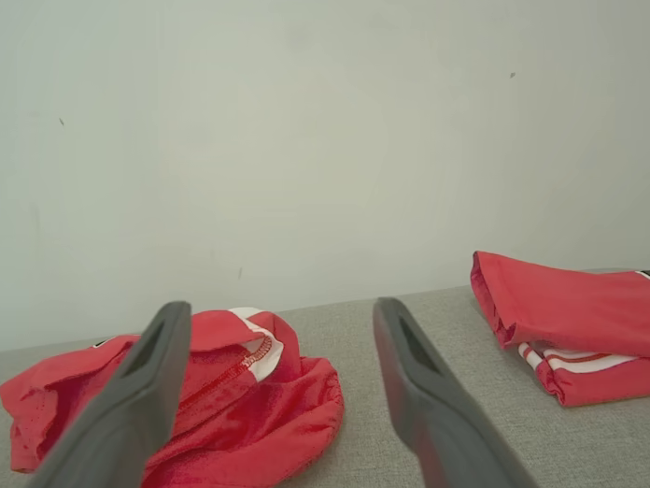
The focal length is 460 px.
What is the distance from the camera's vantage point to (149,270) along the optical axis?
25.72 inches

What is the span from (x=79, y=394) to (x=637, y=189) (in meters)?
0.68

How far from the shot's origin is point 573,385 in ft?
0.92

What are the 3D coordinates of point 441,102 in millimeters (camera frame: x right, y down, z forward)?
(142, -172, 598)

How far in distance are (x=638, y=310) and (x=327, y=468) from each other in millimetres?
244

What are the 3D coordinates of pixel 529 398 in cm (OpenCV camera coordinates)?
(13.3, 10.0, 29.4)

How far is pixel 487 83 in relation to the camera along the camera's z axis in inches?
23.31

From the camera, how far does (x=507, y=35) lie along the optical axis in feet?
1.90

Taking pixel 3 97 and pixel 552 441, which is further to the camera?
pixel 3 97

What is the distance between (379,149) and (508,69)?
0.17m

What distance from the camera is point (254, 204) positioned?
629mm

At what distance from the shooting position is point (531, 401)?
0.954ft

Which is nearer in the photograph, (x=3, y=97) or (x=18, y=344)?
(x=3, y=97)

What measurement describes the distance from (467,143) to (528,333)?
0.36 metres

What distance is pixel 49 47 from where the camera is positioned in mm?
583

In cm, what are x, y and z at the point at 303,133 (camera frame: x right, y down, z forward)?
(-2.7, -13.9, 60.6)

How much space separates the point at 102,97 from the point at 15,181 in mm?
175

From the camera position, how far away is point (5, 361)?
45.0cm

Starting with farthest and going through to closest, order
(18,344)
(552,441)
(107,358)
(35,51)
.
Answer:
(18,344), (35,51), (552,441), (107,358)

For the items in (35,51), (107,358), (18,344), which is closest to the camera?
(107,358)

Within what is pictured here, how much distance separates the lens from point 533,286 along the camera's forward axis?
369mm

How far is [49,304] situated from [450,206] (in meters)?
0.60

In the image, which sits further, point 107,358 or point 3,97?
point 3,97
